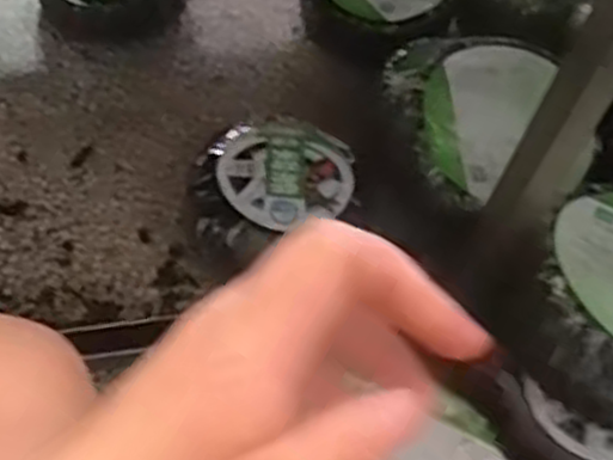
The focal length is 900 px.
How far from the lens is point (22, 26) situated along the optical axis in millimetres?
1093

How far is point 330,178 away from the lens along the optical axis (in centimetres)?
91.2

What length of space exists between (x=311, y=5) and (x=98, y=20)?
0.259 meters

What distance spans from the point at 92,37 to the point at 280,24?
248 millimetres

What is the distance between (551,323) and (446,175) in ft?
0.574

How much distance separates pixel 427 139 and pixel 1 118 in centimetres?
48.8

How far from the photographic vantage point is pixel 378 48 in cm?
104.8

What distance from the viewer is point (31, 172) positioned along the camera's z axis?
0.975m

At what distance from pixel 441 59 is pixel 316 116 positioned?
0.240 m

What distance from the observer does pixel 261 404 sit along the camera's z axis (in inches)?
8.79

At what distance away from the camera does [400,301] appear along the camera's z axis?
0.833ft

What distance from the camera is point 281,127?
37.27 inches

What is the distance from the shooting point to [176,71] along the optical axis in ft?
3.609

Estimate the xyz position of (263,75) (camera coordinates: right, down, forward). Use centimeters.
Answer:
(-5.3, -19.4, 113.2)

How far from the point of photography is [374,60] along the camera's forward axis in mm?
1051

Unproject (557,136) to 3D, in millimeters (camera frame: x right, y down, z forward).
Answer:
(178, -68, 681)

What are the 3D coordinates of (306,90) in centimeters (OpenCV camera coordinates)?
(0.0, -17.2, 111.7)
